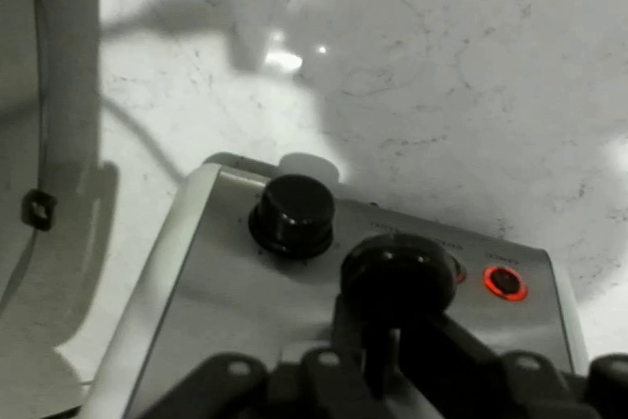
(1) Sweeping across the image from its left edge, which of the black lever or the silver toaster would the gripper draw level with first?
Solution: The silver toaster
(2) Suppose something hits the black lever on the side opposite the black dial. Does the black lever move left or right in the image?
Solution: Left
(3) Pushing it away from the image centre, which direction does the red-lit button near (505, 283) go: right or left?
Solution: Right
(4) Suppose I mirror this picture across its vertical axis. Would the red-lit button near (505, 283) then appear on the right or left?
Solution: Left
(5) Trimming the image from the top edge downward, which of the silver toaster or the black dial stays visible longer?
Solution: The silver toaster
